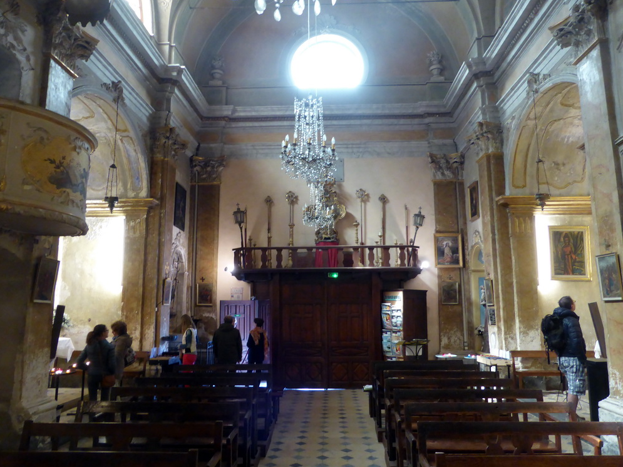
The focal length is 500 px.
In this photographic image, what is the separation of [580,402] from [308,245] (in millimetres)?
8266

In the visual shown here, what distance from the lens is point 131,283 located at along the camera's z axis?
38.7 ft

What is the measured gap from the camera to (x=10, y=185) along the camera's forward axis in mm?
5166

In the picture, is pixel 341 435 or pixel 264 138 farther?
pixel 264 138

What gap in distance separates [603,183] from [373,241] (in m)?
8.37

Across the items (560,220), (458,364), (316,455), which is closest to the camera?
(316,455)

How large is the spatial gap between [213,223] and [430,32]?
29.7 feet

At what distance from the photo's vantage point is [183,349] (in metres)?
10.8

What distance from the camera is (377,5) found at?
52.8 feet

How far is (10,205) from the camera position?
16.9 feet

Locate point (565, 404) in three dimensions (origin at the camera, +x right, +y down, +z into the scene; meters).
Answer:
(2.43, 1.63, 4.82)

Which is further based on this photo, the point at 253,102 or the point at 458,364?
the point at 253,102

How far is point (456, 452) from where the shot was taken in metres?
5.07

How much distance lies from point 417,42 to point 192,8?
7.00 metres

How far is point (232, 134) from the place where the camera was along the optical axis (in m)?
15.8

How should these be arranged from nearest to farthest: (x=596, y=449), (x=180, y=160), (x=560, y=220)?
(x=596, y=449)
(x=560, y=220)
(x=180, y=160)

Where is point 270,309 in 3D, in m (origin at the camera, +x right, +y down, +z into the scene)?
(-1.11, 2.07, 13.68)

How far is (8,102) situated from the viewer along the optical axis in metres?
5.24

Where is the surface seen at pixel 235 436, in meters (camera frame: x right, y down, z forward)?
(-0.78, 2.08, 5.16)

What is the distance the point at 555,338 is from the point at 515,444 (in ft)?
13.8

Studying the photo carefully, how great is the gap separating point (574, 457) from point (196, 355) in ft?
32.6

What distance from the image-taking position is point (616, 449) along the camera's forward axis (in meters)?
6.18

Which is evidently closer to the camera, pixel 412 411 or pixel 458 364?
pixel 412 411
